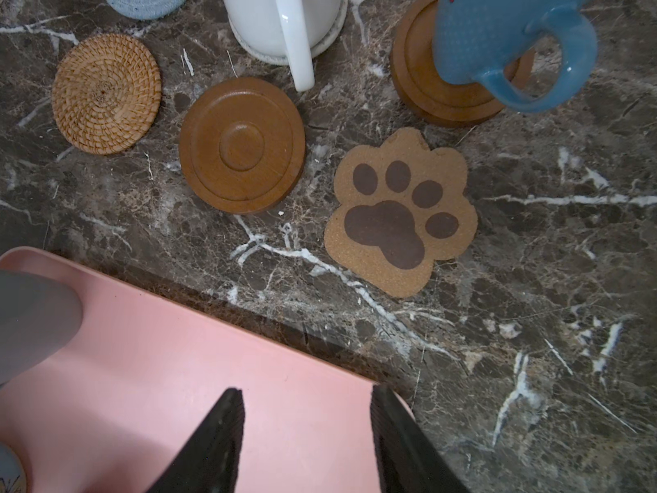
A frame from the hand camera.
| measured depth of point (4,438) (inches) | 8.7 |
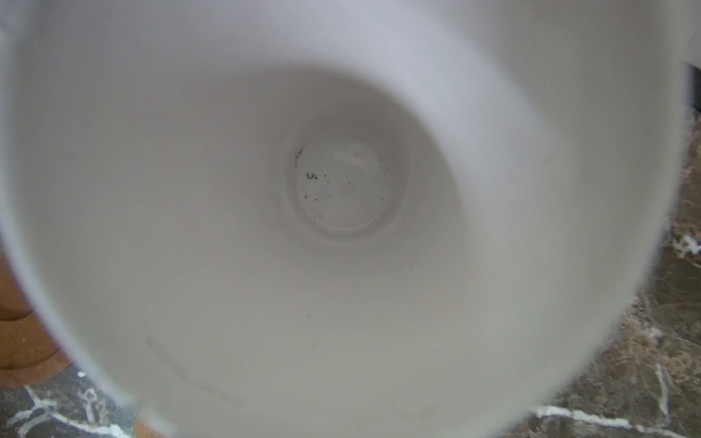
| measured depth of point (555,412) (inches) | 6.1 |
